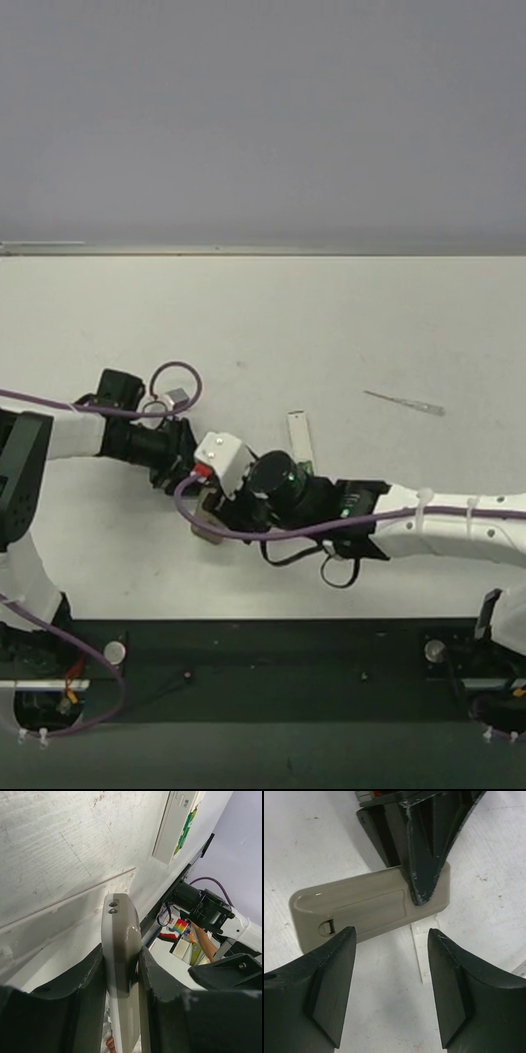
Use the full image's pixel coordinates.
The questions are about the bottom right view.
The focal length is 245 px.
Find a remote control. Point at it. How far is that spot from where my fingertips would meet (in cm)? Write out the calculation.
Where the fingertips would meet: pixel (390, 934), depth ≈ 14.9 cm
Remote control: pixel (366, 904), depth ≈ 16.7 cm
Forward = object depth - fingertip depth = 16.7 - 14.9 = 1.8 cm
Right of the fingertips ≈ -1.7 cm
Down from the fingertips ≈ -1.8 cm
Distance = sqrt(forward^2 + right^2 + down^2) = sqrt(1.8^2 + (-1.7)^2 + (-1.8)^2) = 3.1 cm
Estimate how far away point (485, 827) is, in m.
0.261
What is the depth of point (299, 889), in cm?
23.1
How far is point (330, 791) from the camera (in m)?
0.245
